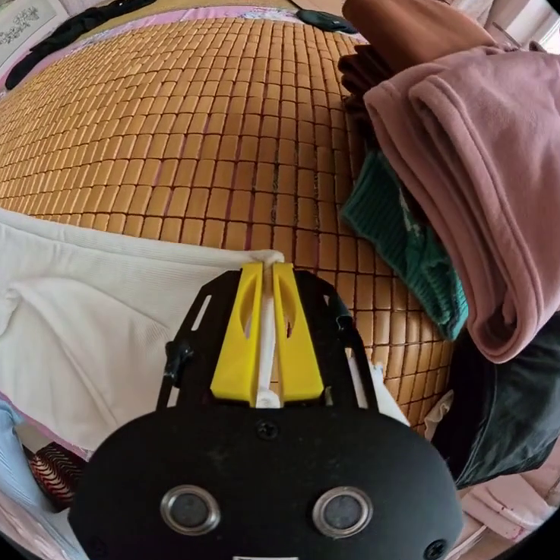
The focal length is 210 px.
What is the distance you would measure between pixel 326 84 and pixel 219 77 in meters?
0.20

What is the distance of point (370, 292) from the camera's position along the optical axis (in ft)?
0.86

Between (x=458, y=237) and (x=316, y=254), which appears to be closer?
(x=458, y=237)

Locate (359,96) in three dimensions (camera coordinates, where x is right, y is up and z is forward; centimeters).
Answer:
(9.6, 20.9, 18.0)

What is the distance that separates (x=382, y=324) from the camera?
0.853 feet

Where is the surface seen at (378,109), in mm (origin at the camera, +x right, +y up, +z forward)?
(70, 115, 108)

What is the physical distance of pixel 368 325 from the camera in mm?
257

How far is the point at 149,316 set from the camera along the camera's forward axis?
0.700ft

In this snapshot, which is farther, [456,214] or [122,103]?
[122,103]

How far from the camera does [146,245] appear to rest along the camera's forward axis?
21.3 cm

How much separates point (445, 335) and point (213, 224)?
1.167 feet

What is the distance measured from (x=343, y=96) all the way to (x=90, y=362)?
572mm

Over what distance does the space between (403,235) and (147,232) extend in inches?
12.48

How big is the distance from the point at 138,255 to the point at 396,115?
27.8 centimetres

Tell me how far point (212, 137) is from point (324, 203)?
0.18 meters

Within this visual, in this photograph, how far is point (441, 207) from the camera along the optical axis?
0.13 metres

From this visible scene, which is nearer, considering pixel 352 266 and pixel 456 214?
pixel 456 214

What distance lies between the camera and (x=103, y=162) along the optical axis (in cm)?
21.8

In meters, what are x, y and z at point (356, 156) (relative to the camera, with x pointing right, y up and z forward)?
(0.117, 0.182, 0.276)

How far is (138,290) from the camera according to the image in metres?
0.21

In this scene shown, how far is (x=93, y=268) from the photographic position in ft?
0.67
